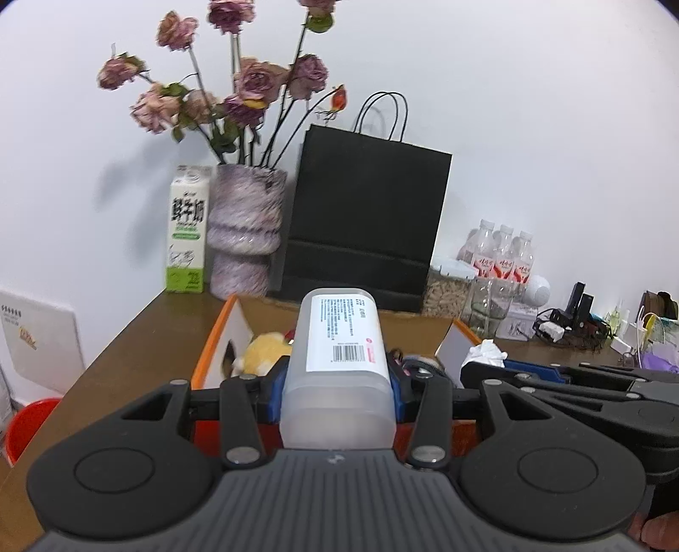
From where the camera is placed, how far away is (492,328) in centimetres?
59.5

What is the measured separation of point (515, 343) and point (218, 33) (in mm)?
918

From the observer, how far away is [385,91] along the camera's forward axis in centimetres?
53.2

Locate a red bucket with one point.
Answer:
(26, 425)

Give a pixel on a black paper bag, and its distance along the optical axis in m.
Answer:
(365, 221), 0.533 m

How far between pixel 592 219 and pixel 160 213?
3.705 ft

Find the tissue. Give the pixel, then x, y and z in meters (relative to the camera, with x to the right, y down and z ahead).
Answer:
[486,353], at (0.100, 0.046, 0.192)

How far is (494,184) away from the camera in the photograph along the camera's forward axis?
0.64 metres

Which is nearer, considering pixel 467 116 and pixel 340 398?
pixel 340 398

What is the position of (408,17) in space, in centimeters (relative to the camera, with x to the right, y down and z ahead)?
(15.8, -58.6, 49.8)

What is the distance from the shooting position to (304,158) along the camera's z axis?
495mm

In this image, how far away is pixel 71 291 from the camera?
2.047 feet

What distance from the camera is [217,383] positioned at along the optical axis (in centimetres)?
26.7

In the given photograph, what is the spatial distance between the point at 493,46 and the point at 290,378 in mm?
825

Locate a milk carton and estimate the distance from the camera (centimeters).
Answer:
(187, 229), 51.9 centimeters

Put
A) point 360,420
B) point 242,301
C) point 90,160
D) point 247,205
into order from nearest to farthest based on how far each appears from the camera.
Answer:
point 360,420 → point 242,301 → point 247,205 → point 90,160

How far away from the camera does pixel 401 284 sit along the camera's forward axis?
1.867 feet

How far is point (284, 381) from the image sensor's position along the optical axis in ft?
0.37

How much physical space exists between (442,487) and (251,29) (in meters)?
0.75

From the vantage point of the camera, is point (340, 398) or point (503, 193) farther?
point (503, 193)

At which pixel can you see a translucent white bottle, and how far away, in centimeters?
[340, 353], 11.6 centimeters

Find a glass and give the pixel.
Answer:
[488, 304]

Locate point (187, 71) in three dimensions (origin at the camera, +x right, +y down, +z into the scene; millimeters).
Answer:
(-316, -449, 504)
